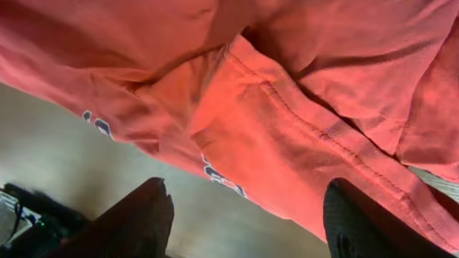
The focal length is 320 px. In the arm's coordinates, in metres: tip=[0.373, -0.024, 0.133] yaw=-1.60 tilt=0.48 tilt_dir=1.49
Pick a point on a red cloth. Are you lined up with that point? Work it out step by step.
Red cloth: pixel (259, 61)
Where the gripper would land: (325, 120)
Offset right in the image ≈ -0.038 m
Offset up in the image ≈ 0.029 m
Image right, in the arm's axes = (cos(yaw), sin(yaw)) = (cos(-1.60), sin(-1.60)) = (-0.029, -1.000)
Image up, in the arm's axes = (-sin(yaw), cos(yaw)) = (1.000, -0.029)
Move = offset right × image right + offset up × image up = -0.038 × (-0.029, -1.000) + 0.029 × (1.000, -0.029) = (0.030, 0.037) m
New position = tip + move = (0.373, -0.024) + (0.030, 0.037) = (0.403, 0.013) m
Distance to move = √(0.030² + 0.037²) = 0.048 m
Lined up (within 0.02 m)? 0.048 ≥ 0.02, so no
